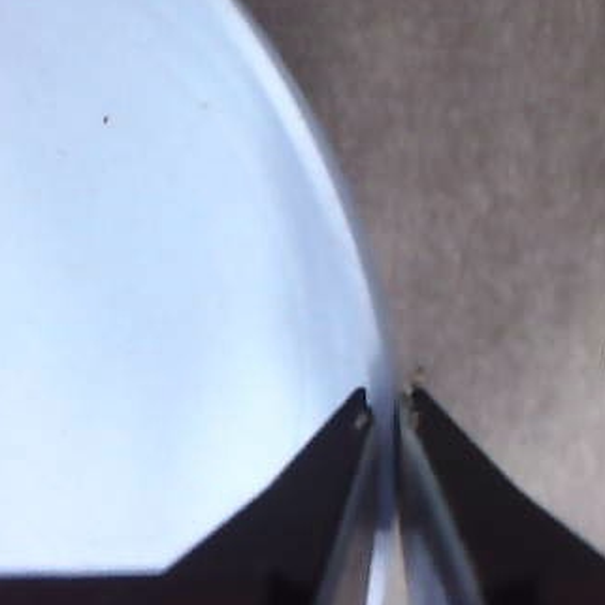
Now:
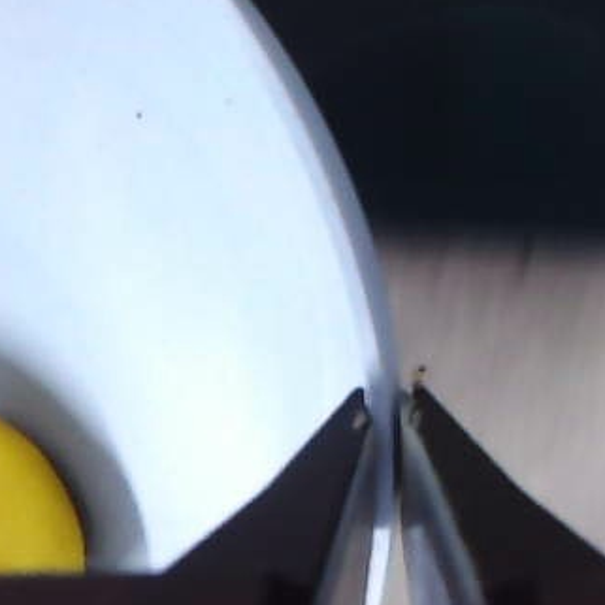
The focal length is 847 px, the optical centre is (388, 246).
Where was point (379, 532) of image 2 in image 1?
moved
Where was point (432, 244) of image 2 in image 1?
out of view
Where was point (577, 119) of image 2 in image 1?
out of view
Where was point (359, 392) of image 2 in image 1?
on the gripper
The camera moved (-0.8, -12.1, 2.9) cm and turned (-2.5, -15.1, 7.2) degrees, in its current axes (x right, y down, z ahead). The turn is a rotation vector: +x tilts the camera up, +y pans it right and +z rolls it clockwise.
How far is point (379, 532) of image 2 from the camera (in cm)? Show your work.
In image 1: it moved, so can't triangulate
Estimated depth ~ 12.0 cm
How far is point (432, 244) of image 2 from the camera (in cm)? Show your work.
In image 1: out of view, so can't triangulate
Estimated depth ~ 23.9 cm
